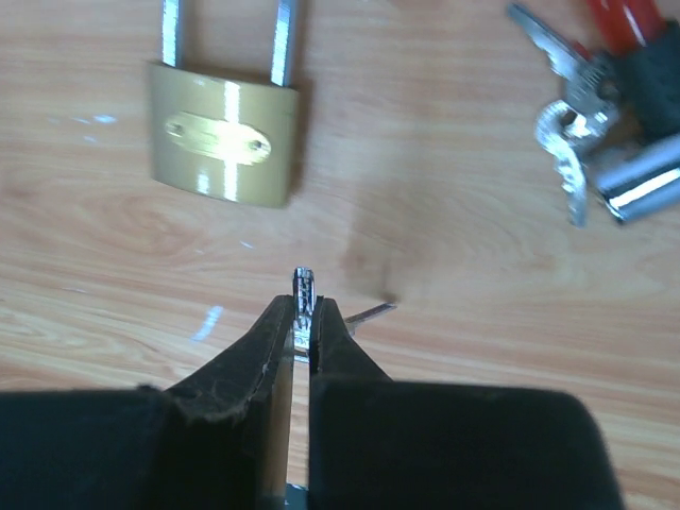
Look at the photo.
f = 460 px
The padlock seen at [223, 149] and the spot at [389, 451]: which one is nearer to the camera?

Out of the padlock seen at [223, 149] and the spot at [389, 451], closest to the camera is the spot at [389, 451].

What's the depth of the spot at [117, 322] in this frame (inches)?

The camera sees the spot at [117, 322] at a depth of 9.5 in.

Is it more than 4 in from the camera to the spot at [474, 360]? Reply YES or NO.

YES.

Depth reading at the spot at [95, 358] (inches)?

By my estimate, the spot at [95, 358] is 10.2 in from the camera.

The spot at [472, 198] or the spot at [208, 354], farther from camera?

In this photo, of the spot at [472, 198] and the spot at [208, 354], the more distant one is the spot at [208, 354].

